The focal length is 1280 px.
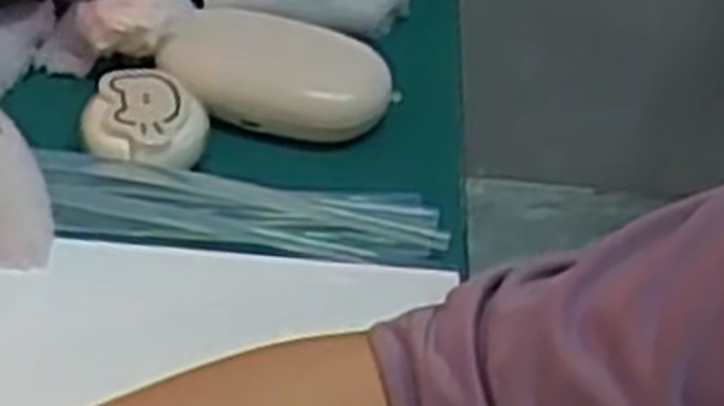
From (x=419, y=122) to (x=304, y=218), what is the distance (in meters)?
0.077

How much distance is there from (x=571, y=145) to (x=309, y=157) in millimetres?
1092

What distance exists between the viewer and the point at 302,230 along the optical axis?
1.603ft

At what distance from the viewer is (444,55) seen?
57.0 centimetres

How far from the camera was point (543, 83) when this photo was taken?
5.114 feet

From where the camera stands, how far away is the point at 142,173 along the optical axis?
0.488m

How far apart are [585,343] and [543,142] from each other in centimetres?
127.5

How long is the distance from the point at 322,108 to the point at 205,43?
2.26 inches

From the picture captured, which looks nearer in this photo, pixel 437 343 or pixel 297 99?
pixel 437 343

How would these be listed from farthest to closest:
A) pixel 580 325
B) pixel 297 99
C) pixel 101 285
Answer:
pixel 297 99 > pixel 101 285 > pixel 580 325

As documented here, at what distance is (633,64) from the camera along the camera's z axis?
156.0cm

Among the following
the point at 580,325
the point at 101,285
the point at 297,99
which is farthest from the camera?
the point at 297,99

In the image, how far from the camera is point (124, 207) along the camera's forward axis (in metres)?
0.485

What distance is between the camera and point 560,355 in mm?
320

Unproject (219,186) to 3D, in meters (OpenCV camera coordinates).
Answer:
(-0.055, -0.006, 0.490)

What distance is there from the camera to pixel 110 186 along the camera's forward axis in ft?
1.600

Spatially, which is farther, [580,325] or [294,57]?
[294,57]

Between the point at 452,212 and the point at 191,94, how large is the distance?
11.7 cm

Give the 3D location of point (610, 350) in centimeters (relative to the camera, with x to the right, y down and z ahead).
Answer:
(5.9, 3.5, 31.5)

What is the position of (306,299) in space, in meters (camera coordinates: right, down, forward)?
(-0.021, 0.036, 0.471)

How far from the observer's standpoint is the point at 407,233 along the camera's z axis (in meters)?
0.491

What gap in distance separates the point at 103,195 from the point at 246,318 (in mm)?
76

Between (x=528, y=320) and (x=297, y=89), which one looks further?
(x=297, y=89)
